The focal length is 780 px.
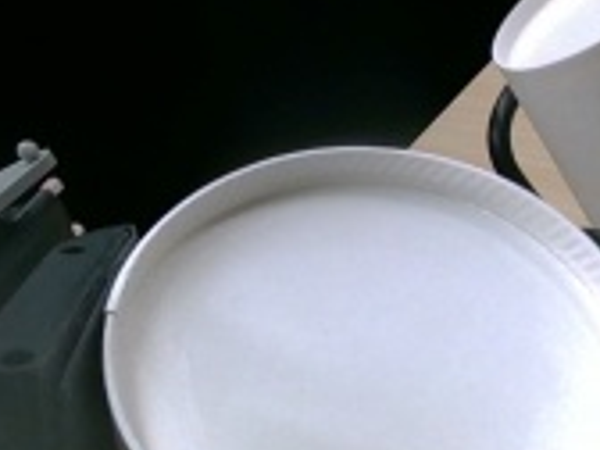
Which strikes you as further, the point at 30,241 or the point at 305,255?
the point at 30,241

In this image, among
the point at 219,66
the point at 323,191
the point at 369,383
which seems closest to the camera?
the point at 369,383

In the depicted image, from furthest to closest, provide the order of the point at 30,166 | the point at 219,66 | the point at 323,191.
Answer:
the point at 219,66 > the point at 30,166 > the point at 323,191

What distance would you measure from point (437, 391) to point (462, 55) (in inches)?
36.23

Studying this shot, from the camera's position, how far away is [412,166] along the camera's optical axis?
0.326 ft

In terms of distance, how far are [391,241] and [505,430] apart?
0.088ft

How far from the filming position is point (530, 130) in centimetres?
47.7

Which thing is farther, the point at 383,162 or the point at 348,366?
the point at 383,162

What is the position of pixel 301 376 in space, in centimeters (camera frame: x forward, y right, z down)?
(7.9, 0.0, 1.5)

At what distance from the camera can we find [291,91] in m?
0.91

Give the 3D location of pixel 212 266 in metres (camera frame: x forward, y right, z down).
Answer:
(0.090, -0.010, 0.005)

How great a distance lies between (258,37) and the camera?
887mm

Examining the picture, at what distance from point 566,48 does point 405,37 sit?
787 millimetres

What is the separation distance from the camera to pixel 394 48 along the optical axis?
0.93m

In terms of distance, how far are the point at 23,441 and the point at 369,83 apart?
89.0 cm

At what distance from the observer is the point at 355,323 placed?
84 millimetres

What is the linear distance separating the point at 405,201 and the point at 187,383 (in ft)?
0.12

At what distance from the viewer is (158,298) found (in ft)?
0.28

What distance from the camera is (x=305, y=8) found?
0.89m

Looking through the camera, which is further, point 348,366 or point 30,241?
point 30,241

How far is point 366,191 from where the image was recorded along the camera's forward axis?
0.10 meters

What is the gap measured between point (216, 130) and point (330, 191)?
0.82 metres

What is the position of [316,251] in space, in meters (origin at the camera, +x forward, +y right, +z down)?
(0.092, 0.002, 0.003)
